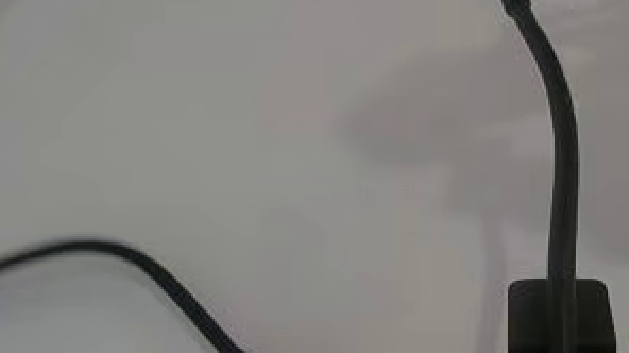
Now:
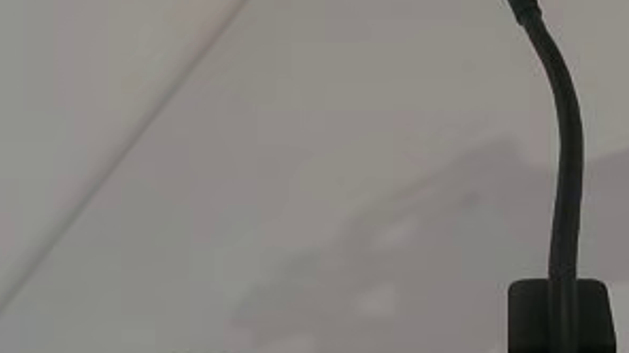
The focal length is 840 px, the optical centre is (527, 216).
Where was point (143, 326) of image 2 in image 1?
[48, 180]
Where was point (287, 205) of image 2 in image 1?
[237, 58]
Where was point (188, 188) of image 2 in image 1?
[122, 13]
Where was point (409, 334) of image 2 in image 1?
[358, 256]
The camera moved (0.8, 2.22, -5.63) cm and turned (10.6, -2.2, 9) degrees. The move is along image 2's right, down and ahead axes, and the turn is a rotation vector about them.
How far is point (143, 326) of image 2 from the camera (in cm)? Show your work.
Same point in image 1: (48, 180)
Lens distortion: small
With the camera's turn undone = (48, 180) rotated by (-10.6, 2.2, -9) degrees = (94, 408)
Disparity in y = 408 − 326 = 82 px
Pixels from centre = 408 − 216 = 192 px
Depth = (focal length × move down − pixels from centre × move ahead) / disparity = (840 × 2.22 − 192 × (-5.63)) / 82 = (1864.8 − (-1080.96)) / 82 = 2945.76 / 82 = 35.9 cm
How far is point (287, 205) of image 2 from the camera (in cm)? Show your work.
Same point in image 1: (237, 58)
Lens distortion: small
With the camera's turn undone = (237, 58) rotated by (-10.6, 2.2, -9) degrees = (267, 259)
Disparity in y = 259 − 205 = 54 px
Pixels from centre = 259 − 216 = 43 px
Depth = (focal length × move down − pixels from centre × move ahead) / disparity = (840 × 2.22 − 43 × (-5.63)) / 54 = (1864.8 − (-242.09)) / 54 = 2106.89 / 54 = 39.0 cm
